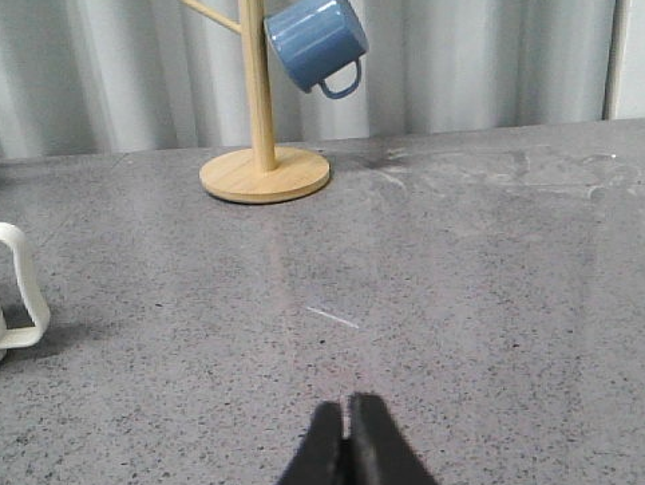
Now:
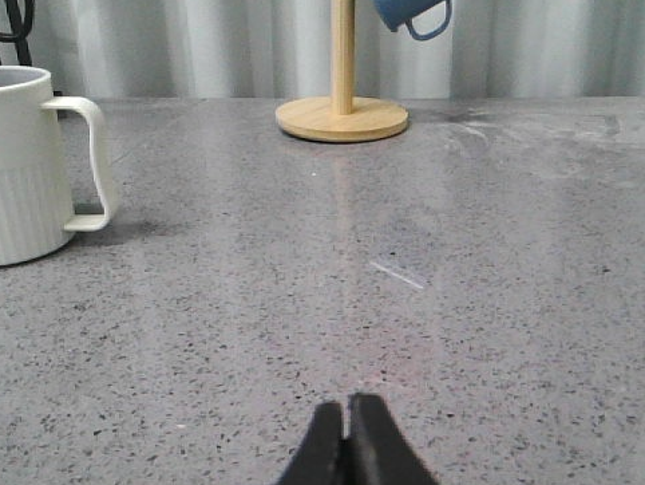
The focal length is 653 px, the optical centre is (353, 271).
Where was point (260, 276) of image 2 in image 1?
[196, 382]
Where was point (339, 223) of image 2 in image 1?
[269, 307]
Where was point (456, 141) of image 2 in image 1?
[377, 193]
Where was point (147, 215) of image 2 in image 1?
[80, 314]
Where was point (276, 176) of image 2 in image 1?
[205, 251]
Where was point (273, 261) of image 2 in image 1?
[209, 362]
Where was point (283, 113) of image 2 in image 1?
[206, 175]
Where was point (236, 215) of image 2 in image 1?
[168, 306]
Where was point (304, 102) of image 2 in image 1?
[227, 159]
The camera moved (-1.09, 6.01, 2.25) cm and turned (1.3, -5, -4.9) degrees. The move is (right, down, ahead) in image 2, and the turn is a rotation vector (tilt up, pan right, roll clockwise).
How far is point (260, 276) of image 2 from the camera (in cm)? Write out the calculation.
Same point in image 1: (196, 382)
Lens distortion: small
With the camera's turn undone = (196, 382) rotated by (-1.3, 5, 4.9) degrees = (245, 384)
Disparity in y = 384 - 276 = 108 px
Pixels from centre = 384 - 271 = 113 px
Depth = (focal length × move down - pixels from centre × move ahead) / disparity = (653 × 6.01 - 113 × 2.25) / 108 = (3924.53 - 254.25) / 108 = 3670.28 / 108 = 34.0 cm
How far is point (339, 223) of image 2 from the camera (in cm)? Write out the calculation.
Same point in image 1: (269, 307)
Lens distortion: small
With the camera's turn undone = (269, 307) rotated by (-1.3, 5, 4.9) degrees = (323, 317)
Disparity in y = 317 - 223 = 94 px
Pixels from centre = 317 - 271 = 46 px
Depth = (focal length × move down - pixels from centre × move ahead) / disparity = (653 × 6.01 - 46 × 2.25) / 94 = (3924.53 - 103.5) / 94 = 3821.03 / 94 = 40.6 cm
